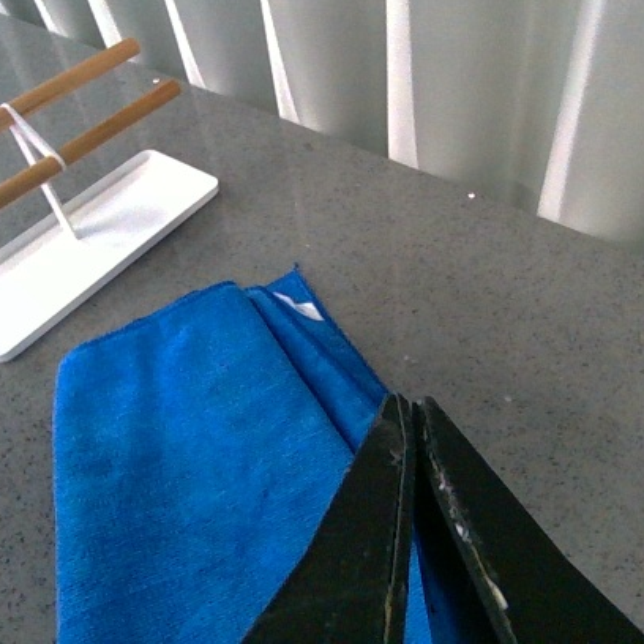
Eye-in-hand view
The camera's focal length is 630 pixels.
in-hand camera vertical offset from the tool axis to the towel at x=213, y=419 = Down 22.7cm.
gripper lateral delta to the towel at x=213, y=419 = Left 9.5cm.
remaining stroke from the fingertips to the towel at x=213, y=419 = 24.0cm.
